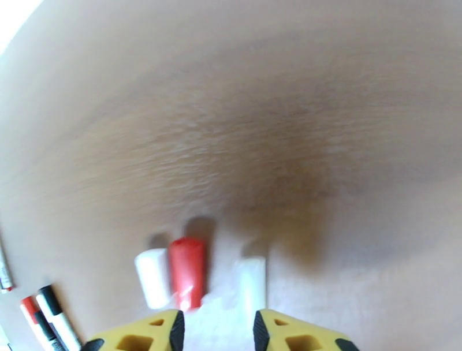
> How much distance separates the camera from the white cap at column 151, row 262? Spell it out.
Thirteen centimetres
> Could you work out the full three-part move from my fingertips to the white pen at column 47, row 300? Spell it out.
Left nineteen centimetres, down ten centimetres, forward five centimetres
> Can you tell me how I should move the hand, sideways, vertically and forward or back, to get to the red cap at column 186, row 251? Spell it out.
Left two centimetres, up zero centimetres, forward four centimetres
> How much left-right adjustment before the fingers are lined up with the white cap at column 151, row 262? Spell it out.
Left four centimetres
